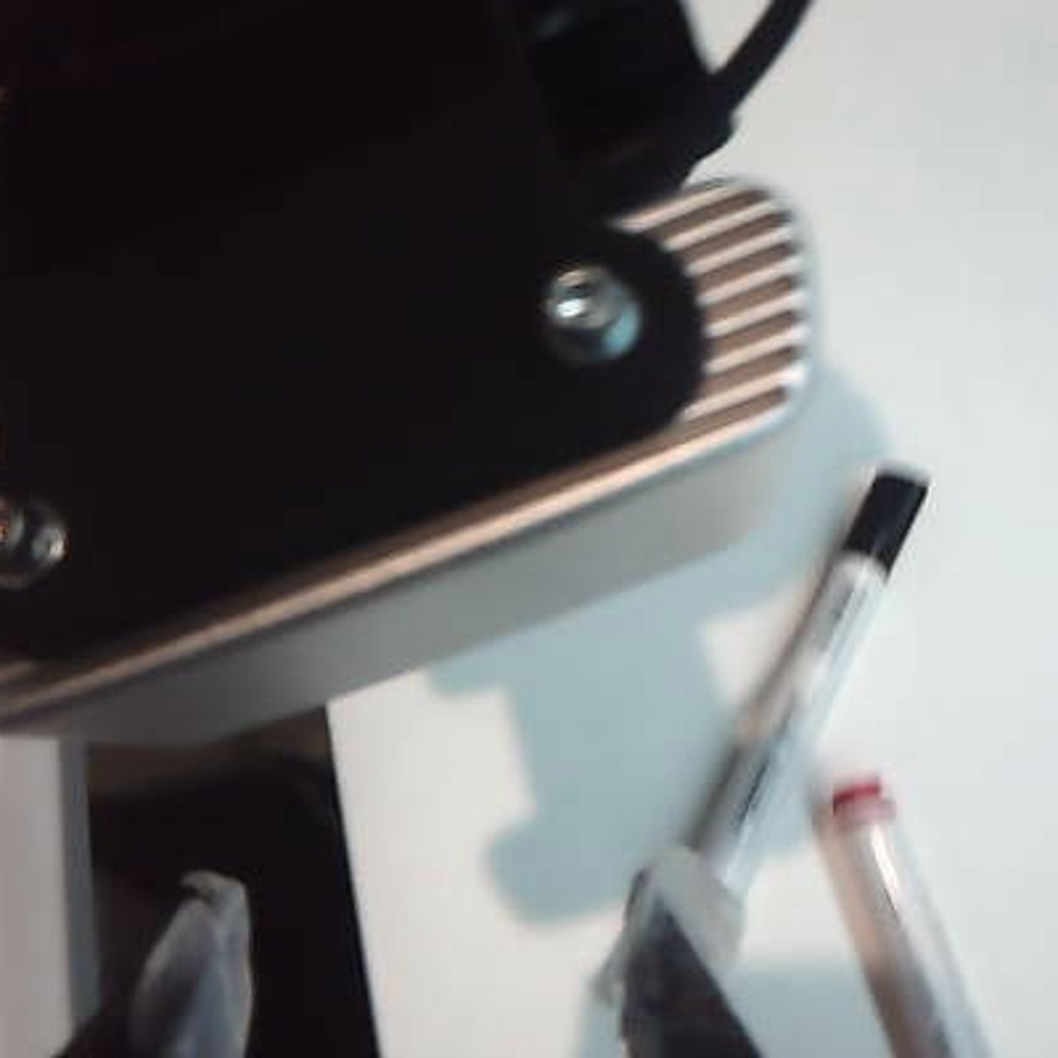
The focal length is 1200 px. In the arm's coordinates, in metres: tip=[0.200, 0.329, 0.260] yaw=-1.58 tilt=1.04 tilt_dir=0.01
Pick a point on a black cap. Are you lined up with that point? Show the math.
Black cap: at (892, 503)
Spot straight below the gripper: (552, 1007)
Error right in the image ≈ 0.094 m
Error up in the image ≈ 0.127 m
Image right, in the arm's axes = (cos(yaw), sin(yaw)) = (cos(-1.58), sin(-1.58)) = (-0.009, -1.000)
Image up, in the arm's axes = (-sin(yaw), cos(yaw)) = (1.000, -0.009)
Move = error right * image right + error up * image up = 0.094 * (-0.009, -1.000) + 0.127 * (1.000, -0.009) = (0.126, -0.095) m
Goal = tip + move = (0.200, 0.329) + (0.126, -0.095) = (0.326, 0.234) m
Length of the move = sqrt(0.126^2 + (-0.095)^2) = 0.158 m
Lined up (within 0.02 m)? 0.158 >= 0.02, so no
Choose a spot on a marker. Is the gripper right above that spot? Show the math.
Marker: at (911, 966)
Spot straight below the gripper: (552, 1007)
Error right in the image ≈ 0.086 m
Error up in the image ≈ 0.010 m
Image right, in the arm's axes = (cos(yaw), sin(yaw)) = (cos(-1.58), sin(-1.58)) = (-0.009, -1.000)
Image up, in the arm's axes = (-sin(yaw), cos(yaw)) = (1.000, -0.009)
Move = error right * image right + error up * image up = 0.086 * (-0.009, -1.000) + 0.010 * (1.000, -0.009) = (0.009, -0.086) m
Goal = tip + move = (0.200, 0.329) + (0.009, -0.086) = (0.209, 0.243) m
Length of the move = sqrt(0.009^2 + (-0.086)^2) = 0.086 m
Lined up (within 0.02 m)? 0.086 >= 0.02, so no
